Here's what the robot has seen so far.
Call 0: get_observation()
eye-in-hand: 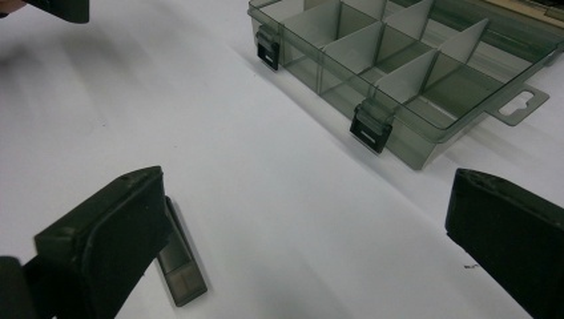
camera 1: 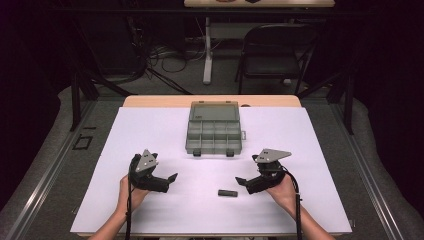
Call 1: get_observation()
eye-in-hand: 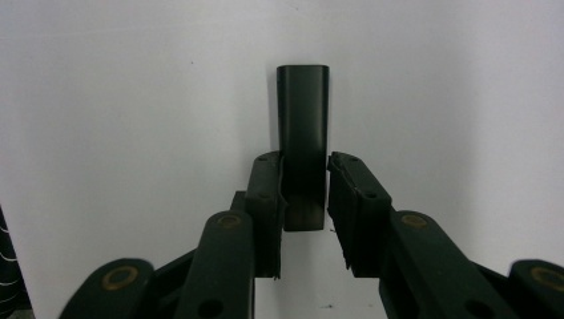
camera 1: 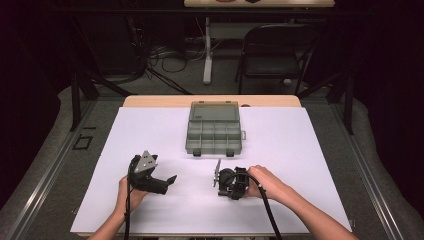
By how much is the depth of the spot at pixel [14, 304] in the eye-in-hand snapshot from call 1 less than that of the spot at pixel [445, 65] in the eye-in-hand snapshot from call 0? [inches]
3.1 inches
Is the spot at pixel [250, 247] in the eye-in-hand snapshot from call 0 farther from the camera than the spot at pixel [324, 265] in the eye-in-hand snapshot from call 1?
Yes
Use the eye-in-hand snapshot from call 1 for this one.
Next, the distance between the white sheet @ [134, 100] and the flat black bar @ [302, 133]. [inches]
2.6 inches
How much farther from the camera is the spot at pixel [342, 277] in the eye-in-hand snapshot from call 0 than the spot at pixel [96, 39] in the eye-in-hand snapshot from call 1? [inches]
1.9 inches
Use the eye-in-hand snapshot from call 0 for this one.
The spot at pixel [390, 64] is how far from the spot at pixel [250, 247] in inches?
7.2 inches
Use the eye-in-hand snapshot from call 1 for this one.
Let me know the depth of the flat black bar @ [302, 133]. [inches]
3.5 inches
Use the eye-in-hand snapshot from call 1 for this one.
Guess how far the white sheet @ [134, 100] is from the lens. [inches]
4.2 inches
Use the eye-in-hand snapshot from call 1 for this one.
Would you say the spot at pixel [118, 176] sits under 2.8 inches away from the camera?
No
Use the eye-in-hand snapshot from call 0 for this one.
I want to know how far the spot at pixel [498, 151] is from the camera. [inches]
7.7 inches
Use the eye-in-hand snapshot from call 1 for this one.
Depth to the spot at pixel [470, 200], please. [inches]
4.8 inches
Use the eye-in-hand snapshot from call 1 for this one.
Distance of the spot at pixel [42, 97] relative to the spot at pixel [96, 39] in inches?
1.2 inches
